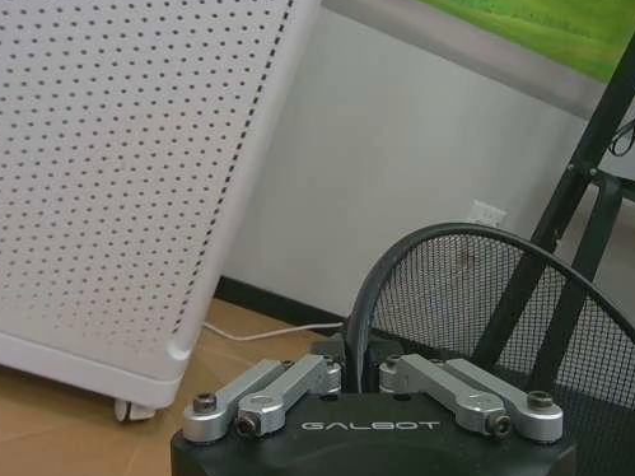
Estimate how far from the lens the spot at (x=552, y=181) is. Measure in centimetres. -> Approximately 112.2 centimetres
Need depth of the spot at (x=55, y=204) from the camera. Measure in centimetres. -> Approximately 57.6 centimetres
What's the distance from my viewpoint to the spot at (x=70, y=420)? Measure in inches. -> Approximately 25.9 inches
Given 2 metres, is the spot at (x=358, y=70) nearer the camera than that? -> Yes
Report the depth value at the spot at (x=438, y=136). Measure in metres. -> Approximately 1.086 metres
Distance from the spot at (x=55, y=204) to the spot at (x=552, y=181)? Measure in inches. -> Approximately 39.4 inches
